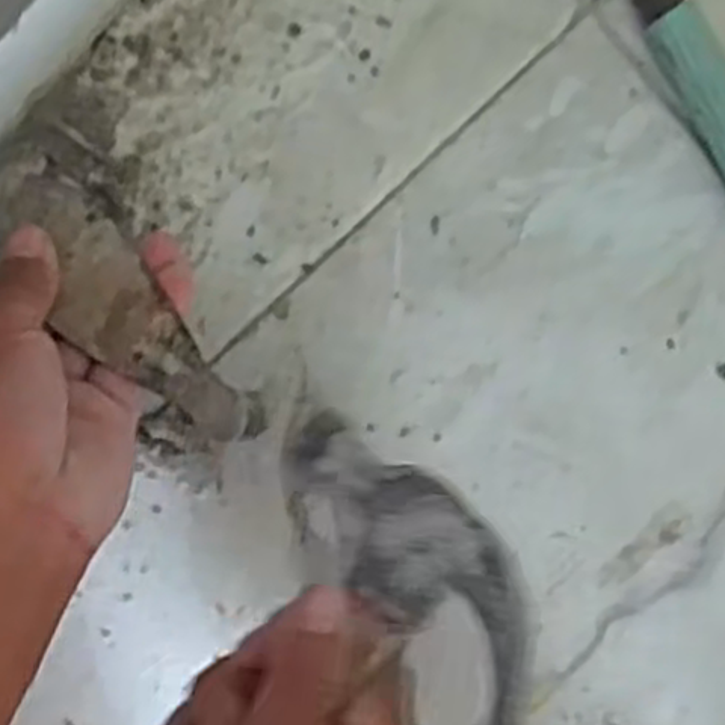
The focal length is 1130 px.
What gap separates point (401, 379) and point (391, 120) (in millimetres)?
96

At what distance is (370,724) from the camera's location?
33.5 centimetres

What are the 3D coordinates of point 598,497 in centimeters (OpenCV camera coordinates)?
(9.2, 5.3, 43.8)

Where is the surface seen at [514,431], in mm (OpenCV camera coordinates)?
(58, 27, 435)

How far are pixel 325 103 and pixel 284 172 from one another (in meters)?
0.029

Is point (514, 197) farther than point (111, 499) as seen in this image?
Yes

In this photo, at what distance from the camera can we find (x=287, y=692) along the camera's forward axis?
32.6cm

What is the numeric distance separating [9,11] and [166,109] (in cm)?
9.9

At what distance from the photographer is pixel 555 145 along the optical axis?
425 mm

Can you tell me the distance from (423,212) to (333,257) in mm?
38

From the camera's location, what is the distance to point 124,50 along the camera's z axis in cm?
40.8

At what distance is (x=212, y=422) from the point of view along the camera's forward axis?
367 millimetres

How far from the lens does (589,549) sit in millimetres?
439

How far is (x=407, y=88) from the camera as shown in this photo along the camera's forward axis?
1.372 feet

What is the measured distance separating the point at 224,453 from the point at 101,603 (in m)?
0.075

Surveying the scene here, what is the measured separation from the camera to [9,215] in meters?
0.402

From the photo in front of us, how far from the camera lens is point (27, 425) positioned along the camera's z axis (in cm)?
32.7

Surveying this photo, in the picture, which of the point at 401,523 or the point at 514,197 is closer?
the point at 401,523

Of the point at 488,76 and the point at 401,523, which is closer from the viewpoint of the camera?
the point at 401,523

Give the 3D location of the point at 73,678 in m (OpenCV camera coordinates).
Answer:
(-0.111, 0.121, 0.429)

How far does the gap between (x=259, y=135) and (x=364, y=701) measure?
204mm
